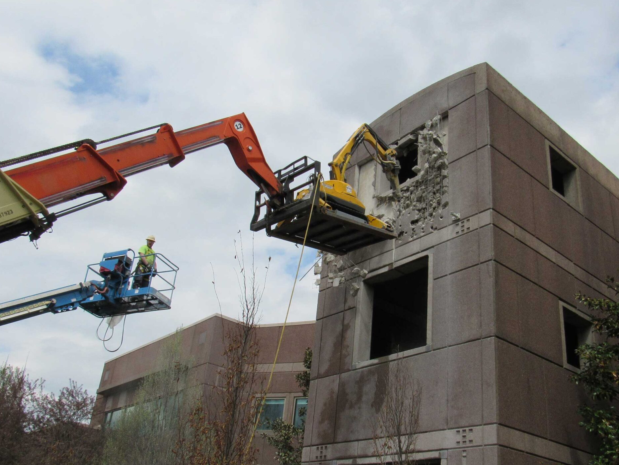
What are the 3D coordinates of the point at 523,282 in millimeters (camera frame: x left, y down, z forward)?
(-4931, 1144, 13792)

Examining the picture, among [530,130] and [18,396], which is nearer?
[530,130]

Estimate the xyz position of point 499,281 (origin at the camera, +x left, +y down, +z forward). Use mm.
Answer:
(-4121, 1066, 13044)

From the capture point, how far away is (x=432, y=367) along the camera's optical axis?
1332 centimetres

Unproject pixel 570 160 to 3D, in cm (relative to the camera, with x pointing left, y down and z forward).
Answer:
(-763, -212, 1766)

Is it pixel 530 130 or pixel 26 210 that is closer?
pixel 26 210

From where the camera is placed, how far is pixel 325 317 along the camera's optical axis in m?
17.5

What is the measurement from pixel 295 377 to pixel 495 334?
18.6 m

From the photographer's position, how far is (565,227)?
1622cm

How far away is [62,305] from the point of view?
49.3 feet

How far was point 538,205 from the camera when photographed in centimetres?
1549

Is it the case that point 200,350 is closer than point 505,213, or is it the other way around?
point 505,213

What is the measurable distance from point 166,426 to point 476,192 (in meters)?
22.0

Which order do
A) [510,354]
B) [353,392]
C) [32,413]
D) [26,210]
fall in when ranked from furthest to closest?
[32,413], [353,392], [510,354], [26,210]

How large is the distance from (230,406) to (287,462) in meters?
10.9

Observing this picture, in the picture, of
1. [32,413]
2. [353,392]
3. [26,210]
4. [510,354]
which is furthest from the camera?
[32,413]

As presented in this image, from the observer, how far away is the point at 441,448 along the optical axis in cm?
1232

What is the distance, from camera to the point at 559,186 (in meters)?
18.1

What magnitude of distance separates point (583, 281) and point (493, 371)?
5535 millimetres

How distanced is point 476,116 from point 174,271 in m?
9.12

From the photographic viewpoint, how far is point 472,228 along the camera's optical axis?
46.1 ft

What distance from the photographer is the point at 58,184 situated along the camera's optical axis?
35.0 ft

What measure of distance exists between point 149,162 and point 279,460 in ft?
42.5
